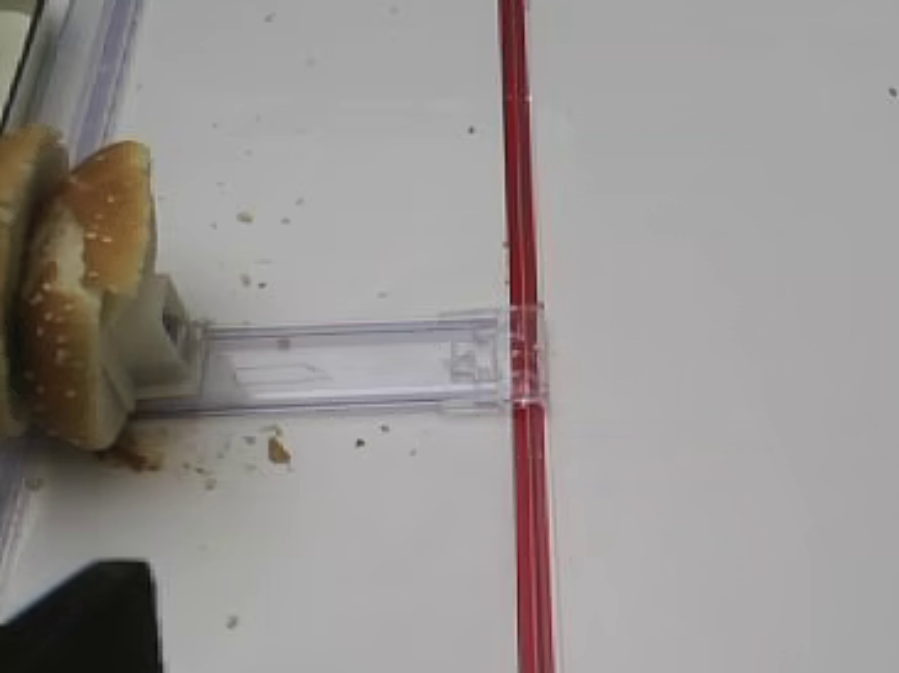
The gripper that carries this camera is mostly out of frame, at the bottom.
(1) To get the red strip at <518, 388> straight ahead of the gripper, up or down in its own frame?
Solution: down
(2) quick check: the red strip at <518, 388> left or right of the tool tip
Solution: left
